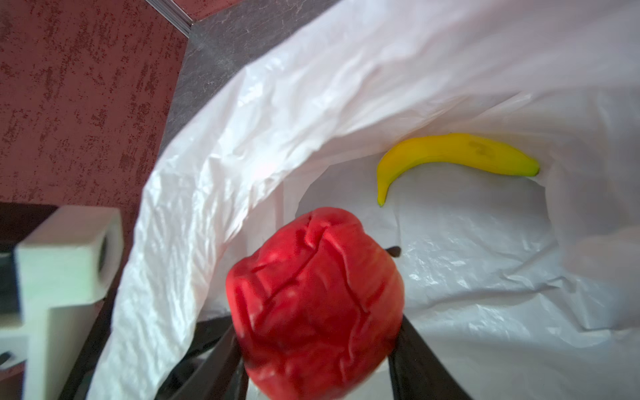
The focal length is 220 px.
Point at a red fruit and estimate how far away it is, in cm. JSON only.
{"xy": [315, 294], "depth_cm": 7.1}
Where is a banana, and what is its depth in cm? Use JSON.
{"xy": [457, 152], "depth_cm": 23.8}
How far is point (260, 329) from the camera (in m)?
0.069
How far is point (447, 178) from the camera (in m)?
0.266
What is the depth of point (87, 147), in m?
0.516
